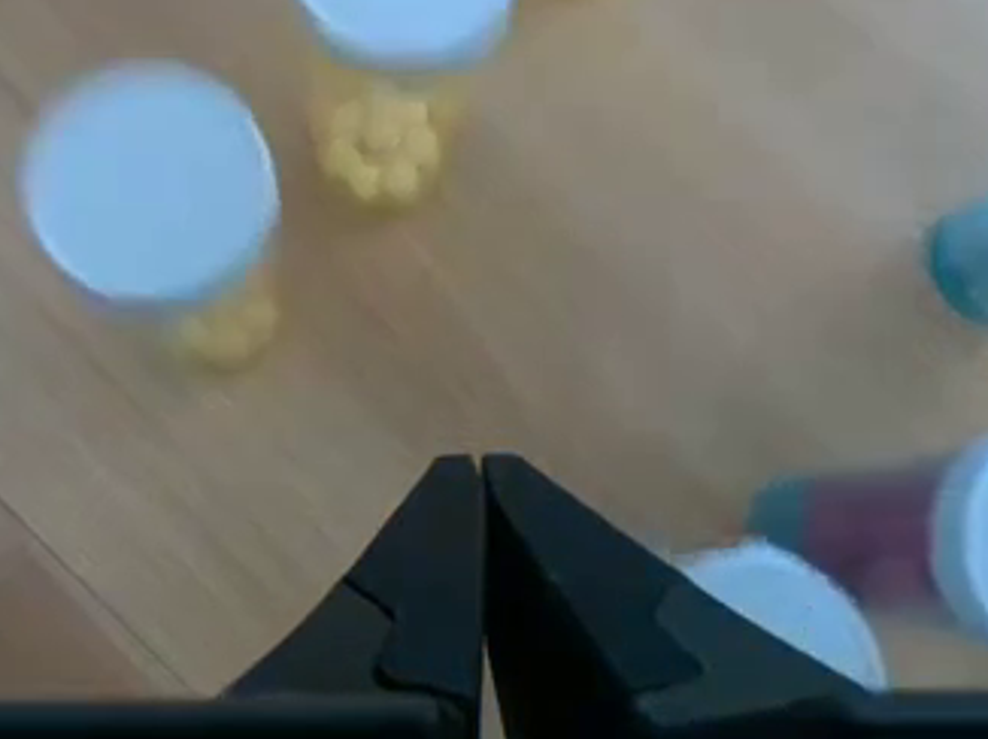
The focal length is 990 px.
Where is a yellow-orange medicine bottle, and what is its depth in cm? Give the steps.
Pixel: (146, 162)
Edge pixels: (28, 215), (277, 215)
Size in the image = 277 - 28 = 249 px
Real size ~ 2.6 cm
Depth = focal length * real size / size in the image = 990 * 2.6 / 249 = 10.3 cm
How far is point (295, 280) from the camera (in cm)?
16.6
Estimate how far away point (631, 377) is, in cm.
16.8
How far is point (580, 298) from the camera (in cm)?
17.0
